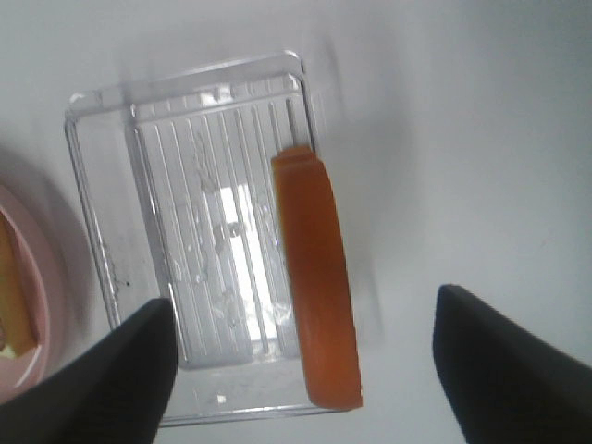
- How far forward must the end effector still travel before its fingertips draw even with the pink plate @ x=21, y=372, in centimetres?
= 17.3
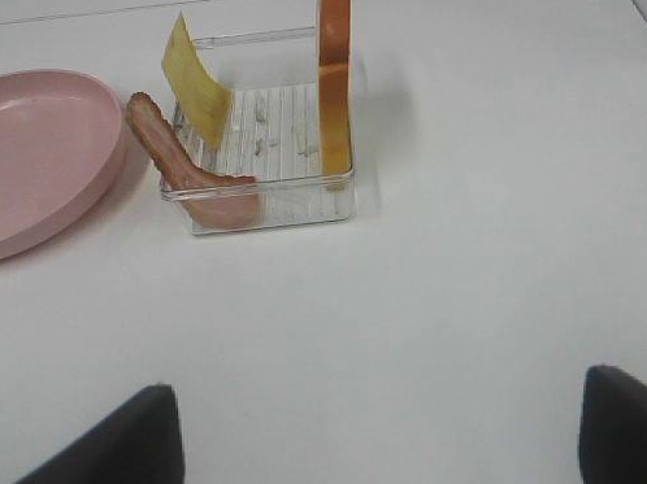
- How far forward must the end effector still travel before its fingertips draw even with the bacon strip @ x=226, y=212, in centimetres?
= 34.1
